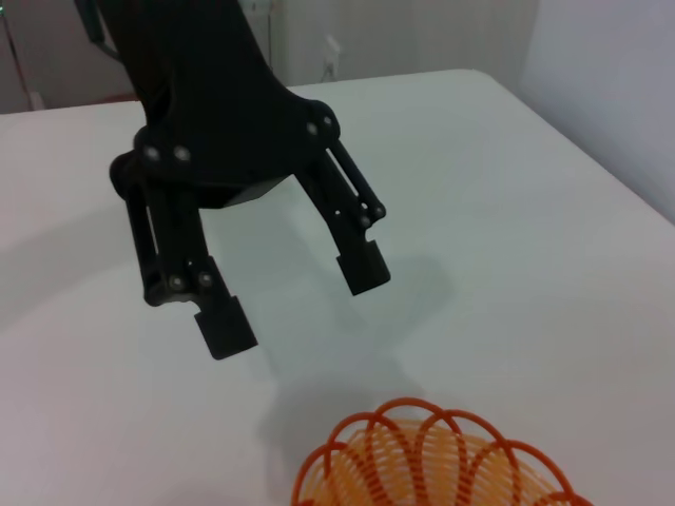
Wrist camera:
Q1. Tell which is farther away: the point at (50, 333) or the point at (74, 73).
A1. the point at (74, 73)

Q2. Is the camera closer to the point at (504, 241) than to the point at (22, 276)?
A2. no

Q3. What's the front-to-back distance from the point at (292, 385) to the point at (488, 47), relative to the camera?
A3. 17.1 inches

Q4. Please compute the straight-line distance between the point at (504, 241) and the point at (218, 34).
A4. 14.1 inches

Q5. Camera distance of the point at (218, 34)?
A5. 7.7 inches

